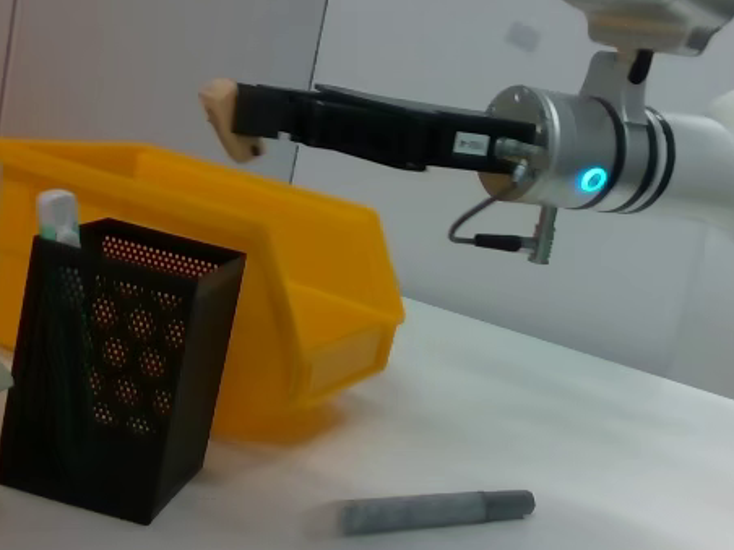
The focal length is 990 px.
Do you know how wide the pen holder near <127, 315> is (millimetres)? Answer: ~97 mm.
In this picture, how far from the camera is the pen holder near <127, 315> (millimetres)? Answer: ~409 mm.
